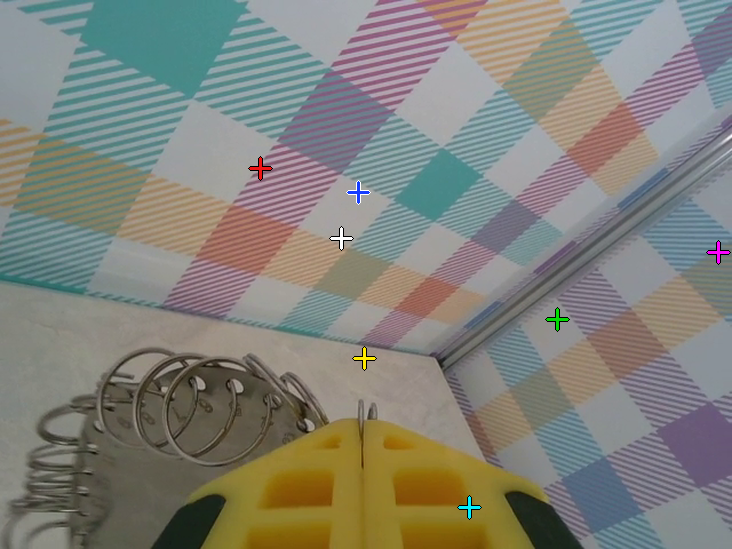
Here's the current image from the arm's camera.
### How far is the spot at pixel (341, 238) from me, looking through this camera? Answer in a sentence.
The camera depth at the spot at pixel (341, 238) is 23.0 inches.

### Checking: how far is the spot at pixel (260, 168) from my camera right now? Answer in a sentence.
The z-distance from the camera to the spot at pixel (260, 168) is 18.2 inches.

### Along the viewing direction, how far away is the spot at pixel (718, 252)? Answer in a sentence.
In camera coordinates, the spot at pixel (718, 252) has a depth of 26.7 inches.

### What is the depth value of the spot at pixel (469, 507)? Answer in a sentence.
The z-distance from the camera to the spot at pixel (469, 507) is 2.4 inches.

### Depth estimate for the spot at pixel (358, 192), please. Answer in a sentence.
The spot at pixel (358, 192) is at a depth of 21.0 inches.

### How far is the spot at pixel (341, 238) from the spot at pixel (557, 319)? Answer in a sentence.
A straight line from the spot at pixel (341, 238) to the spot at pixel (557, 319) would be 19.0 inches long.

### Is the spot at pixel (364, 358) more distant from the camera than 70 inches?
No.

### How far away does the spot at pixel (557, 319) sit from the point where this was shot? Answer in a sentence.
The distance from the camera to the spot at pixel (557, 319) is 32.8 inches.

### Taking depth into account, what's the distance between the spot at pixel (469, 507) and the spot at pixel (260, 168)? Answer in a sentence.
The direct distance between the spot at pixel (469, 507) and the spot at pixel (260, 168) works out to 17.4 inches.

